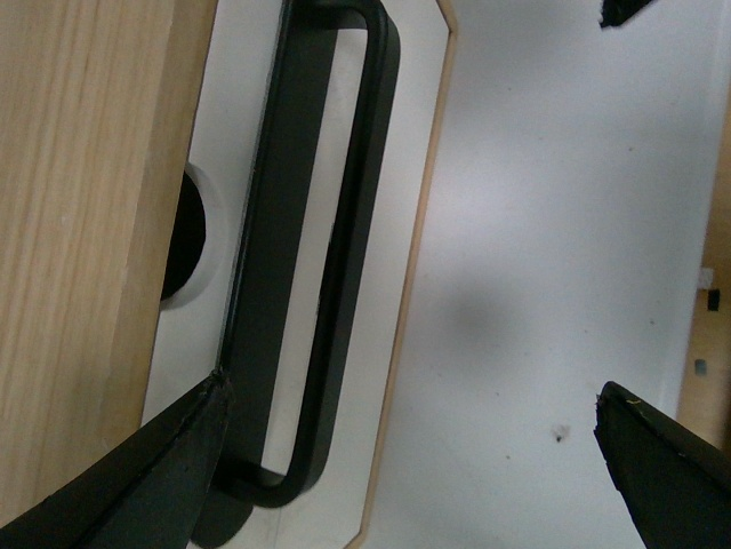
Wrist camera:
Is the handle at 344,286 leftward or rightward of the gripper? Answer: Left.
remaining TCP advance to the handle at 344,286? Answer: 4.9 cm.
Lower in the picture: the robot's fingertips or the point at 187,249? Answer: The robot's fingertips.
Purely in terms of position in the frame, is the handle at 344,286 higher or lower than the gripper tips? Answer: Higher.
